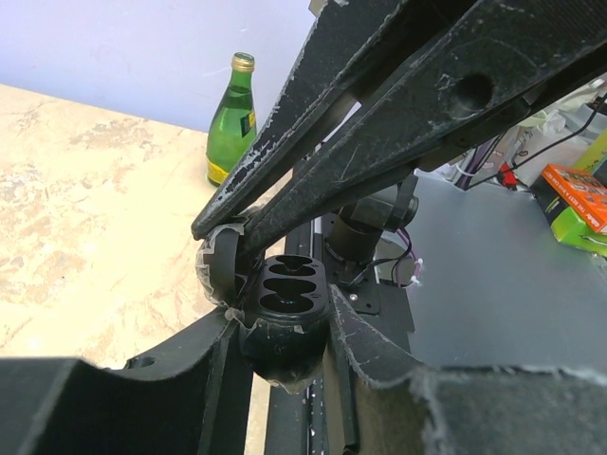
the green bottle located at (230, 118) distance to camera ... 484mm
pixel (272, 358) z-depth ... 96mm
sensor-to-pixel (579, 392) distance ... 32mm
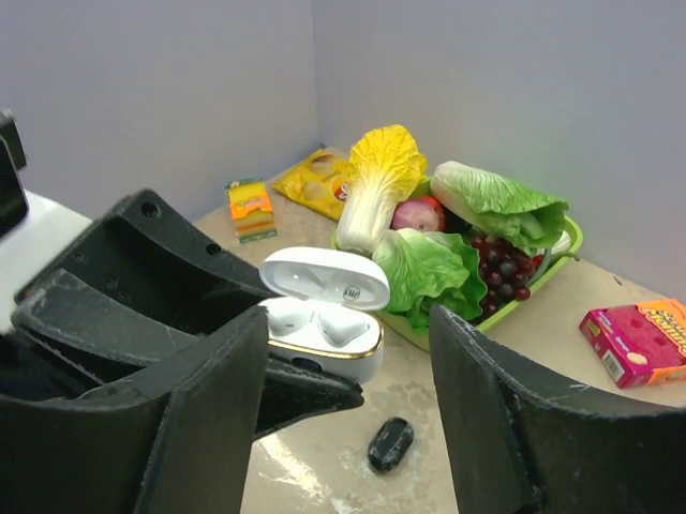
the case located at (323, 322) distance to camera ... 156mm
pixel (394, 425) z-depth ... 493mm
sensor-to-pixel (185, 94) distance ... 716mm
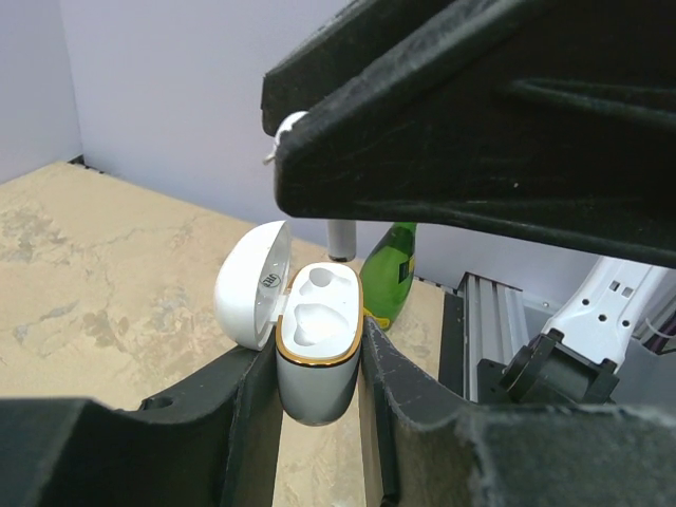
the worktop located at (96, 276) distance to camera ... 519mm
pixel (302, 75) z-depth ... 71mm
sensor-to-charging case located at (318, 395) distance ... 104mm
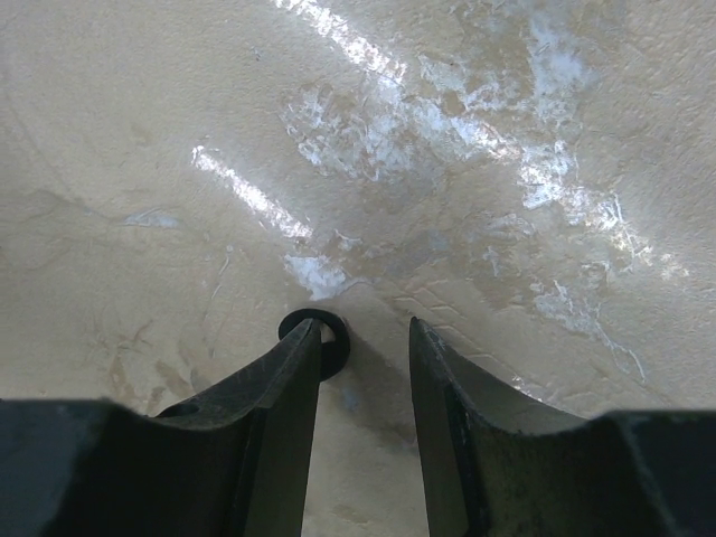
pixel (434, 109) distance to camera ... 141mm
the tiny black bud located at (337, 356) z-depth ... 161mm
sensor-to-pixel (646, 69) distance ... 128mm
